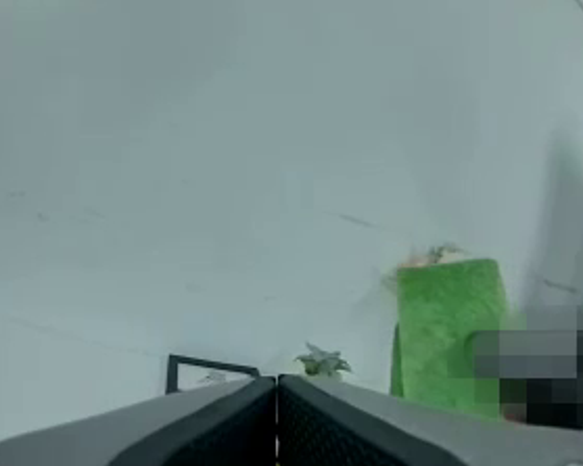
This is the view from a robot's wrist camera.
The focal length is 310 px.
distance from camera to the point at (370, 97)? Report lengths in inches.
21.6

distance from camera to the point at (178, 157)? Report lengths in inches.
18.0

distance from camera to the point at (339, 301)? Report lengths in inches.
22.7

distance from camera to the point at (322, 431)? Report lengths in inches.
3.3

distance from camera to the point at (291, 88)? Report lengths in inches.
19.7

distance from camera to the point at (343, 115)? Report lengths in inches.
21.1

